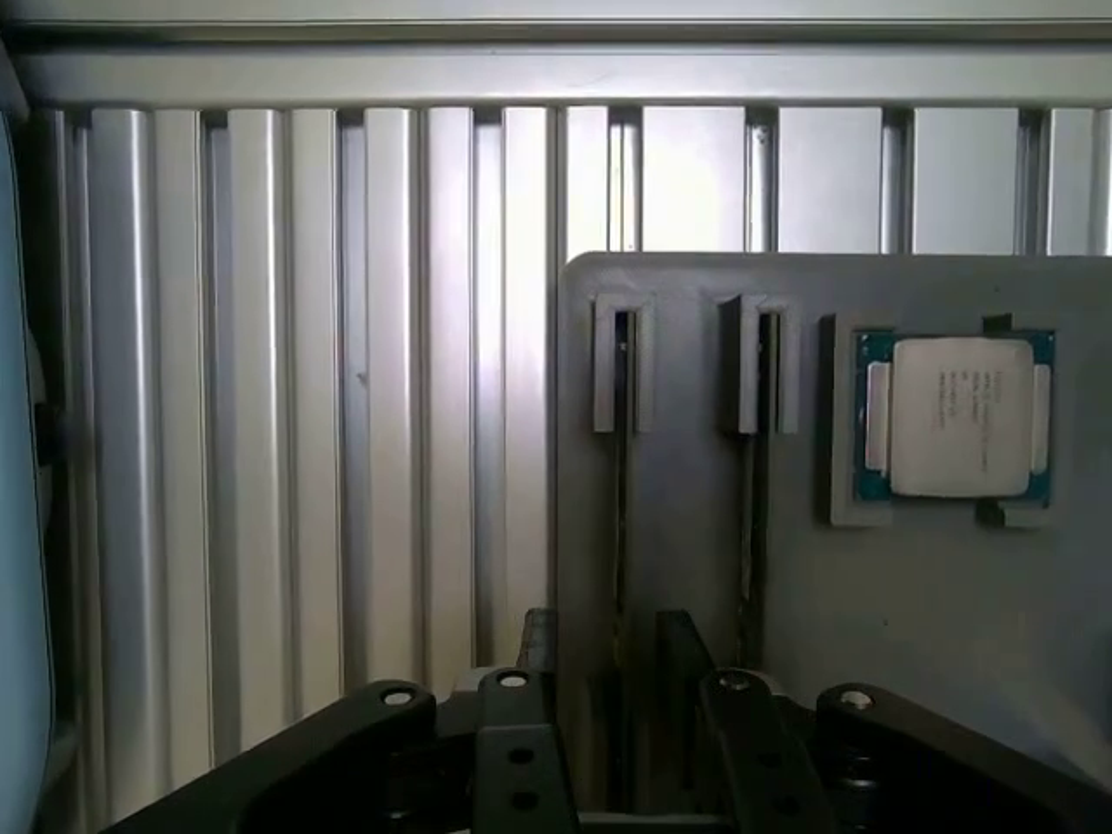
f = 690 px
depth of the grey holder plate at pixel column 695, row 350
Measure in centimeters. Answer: 19.1 cm
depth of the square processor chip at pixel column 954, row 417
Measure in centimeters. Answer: 17.8 cm
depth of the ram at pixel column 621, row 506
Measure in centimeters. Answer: 19.3 cm
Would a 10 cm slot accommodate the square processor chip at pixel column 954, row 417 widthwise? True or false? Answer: True
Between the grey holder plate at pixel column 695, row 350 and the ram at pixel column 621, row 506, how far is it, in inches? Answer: 1.9 in
